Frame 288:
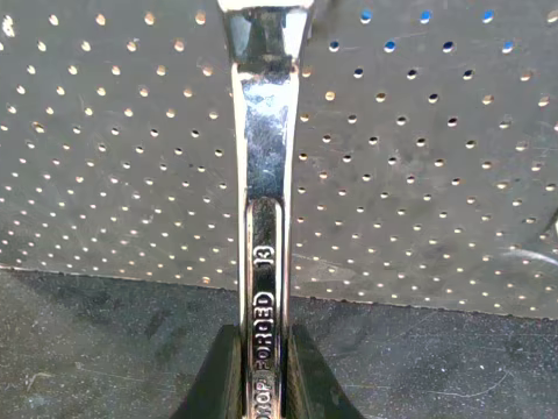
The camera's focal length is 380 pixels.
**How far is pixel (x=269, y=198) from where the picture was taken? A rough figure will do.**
8 cm.

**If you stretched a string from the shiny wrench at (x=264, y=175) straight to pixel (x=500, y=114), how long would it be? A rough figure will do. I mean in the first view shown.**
It's about 17 cm.

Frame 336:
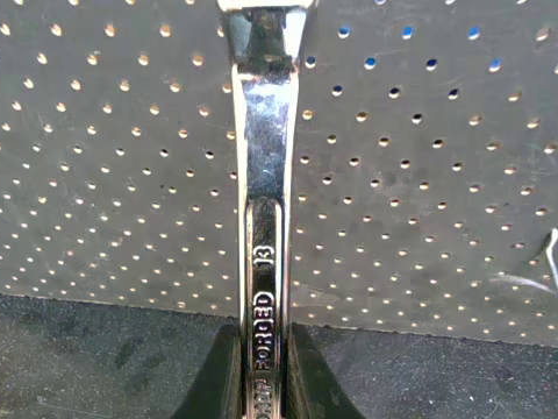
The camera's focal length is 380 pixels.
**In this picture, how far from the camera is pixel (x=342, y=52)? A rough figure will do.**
17 cm, roughly.

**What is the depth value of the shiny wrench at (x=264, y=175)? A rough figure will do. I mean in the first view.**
That's 8 cm.

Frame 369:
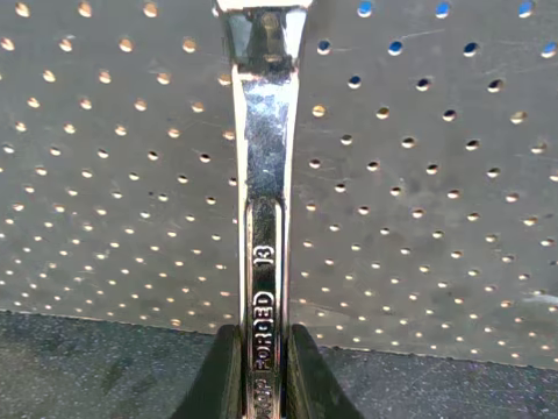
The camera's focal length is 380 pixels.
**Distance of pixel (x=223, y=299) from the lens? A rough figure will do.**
Depth: 25 cm.

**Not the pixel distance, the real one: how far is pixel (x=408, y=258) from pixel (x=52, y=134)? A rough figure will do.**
The distance is about 19 cm.

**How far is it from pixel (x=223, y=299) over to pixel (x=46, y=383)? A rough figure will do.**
My estimate is 14 cm.

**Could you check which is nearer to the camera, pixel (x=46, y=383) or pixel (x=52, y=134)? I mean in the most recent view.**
Pixel (x=52, y=134) is in front.

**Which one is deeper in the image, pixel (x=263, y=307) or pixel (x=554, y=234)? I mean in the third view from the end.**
Pixel (x=554, y=234) is farther.

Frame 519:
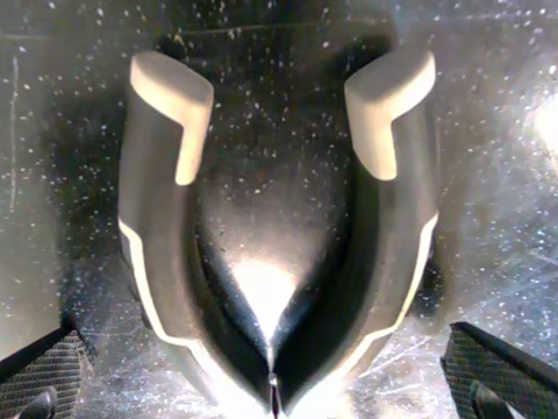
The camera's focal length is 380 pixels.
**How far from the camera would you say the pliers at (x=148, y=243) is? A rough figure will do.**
It's about 6 cm away.

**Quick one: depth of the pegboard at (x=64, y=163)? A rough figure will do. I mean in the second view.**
About 22 cm from the camera.

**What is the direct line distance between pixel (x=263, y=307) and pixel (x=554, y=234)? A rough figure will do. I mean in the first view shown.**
Best guess: 24 cm.

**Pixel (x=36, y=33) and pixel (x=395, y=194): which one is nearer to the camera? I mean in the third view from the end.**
Pixel (x=36, y=33), it seems.

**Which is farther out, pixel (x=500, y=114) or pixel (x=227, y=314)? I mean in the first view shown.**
Probably pixel (x=227, y=314).

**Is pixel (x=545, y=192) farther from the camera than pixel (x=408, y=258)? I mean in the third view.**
No

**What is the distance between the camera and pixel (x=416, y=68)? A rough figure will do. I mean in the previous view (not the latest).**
14 cm from the camera.

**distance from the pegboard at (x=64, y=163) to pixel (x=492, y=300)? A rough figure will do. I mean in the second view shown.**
About 29 cm apart.

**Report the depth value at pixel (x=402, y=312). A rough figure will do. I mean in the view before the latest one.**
About 24 cm.

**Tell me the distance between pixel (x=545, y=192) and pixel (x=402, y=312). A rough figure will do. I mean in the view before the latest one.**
Best guess: 11 cm.

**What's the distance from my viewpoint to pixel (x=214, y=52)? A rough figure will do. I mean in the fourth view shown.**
Close to 6 cm.

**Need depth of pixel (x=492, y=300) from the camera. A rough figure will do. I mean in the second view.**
Close to 27 cm.

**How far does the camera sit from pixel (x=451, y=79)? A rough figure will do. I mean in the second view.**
17 cm or so.

